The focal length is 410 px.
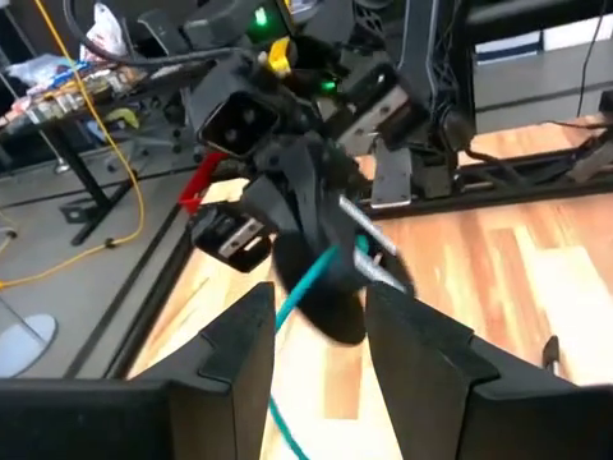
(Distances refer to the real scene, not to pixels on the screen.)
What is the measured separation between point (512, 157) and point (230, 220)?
420 millimetres

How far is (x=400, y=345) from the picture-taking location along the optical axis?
83 mm

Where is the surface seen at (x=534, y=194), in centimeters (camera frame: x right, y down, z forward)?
(26.6, -4.1, 50.5)

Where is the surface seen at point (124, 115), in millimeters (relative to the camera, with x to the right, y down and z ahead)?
(-1377, -864, 3022)

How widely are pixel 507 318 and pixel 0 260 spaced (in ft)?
10.813

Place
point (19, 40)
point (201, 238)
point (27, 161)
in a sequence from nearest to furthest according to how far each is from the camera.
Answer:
1. point (201, 238)
2. point (19, 40)
3. point (27, 161)

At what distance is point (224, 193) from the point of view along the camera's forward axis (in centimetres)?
74.1

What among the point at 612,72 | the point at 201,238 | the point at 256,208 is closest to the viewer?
the point at 256,208

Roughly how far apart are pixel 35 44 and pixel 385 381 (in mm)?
4235

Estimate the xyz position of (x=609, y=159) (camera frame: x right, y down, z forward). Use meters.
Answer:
(0.321, -0.075, 0.462)

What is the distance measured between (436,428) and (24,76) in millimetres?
2678

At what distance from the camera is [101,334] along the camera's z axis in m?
1.799

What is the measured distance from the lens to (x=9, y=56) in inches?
134.46

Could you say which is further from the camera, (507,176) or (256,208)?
(507,176)

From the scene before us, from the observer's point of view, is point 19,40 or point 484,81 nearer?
point 484,81

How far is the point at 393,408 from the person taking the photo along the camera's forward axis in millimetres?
88

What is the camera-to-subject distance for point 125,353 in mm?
476

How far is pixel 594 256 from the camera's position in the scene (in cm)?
42.7

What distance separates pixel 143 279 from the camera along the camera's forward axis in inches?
80.67

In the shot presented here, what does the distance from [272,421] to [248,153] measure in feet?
0.806

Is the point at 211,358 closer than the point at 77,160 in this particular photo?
Yes

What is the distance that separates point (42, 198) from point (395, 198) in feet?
12.447

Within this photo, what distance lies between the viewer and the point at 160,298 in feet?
1.795
